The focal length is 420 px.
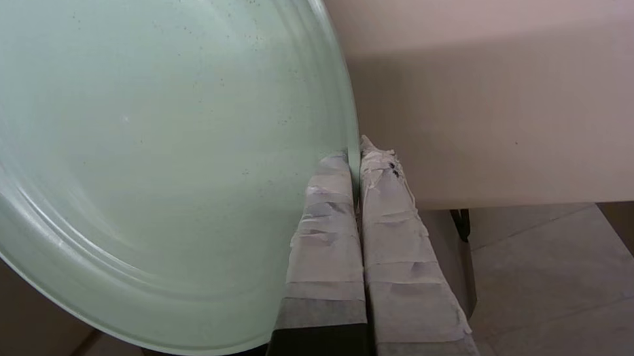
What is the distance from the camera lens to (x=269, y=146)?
164mm

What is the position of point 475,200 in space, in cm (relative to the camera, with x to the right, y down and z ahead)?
(7.9, 1.2, 21.1)

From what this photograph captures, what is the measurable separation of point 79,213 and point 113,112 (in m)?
0.05

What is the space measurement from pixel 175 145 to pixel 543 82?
161 millimetres

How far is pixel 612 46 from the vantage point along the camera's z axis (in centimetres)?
17.0

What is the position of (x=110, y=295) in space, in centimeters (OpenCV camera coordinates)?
(-9.6, 5.5, 19.5)

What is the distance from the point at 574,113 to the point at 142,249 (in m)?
0.21

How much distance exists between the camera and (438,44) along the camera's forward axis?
0.603 ft

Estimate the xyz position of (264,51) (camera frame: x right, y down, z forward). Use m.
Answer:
(-0.018, -0.044, 0.147)

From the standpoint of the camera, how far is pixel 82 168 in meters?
0.19

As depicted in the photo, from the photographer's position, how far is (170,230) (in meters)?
0.20

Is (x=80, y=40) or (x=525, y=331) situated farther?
(x=525, y=331)

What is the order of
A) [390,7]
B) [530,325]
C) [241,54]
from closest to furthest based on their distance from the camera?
1. [241,54]
2. [390,7]
3. [530,325]

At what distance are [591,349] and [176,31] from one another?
5.299ft

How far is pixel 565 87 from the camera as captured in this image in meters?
0.18

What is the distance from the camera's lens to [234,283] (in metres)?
0.18

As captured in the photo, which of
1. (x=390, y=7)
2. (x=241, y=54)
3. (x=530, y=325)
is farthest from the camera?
(x=530, y=325)

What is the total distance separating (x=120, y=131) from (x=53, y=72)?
0.03 metres

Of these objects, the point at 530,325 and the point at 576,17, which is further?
the point at 530,325

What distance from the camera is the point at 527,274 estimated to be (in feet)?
4.13

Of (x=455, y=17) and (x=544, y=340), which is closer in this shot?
(x=455, y=17)

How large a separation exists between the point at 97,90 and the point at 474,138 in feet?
0.55

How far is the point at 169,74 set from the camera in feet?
0.55
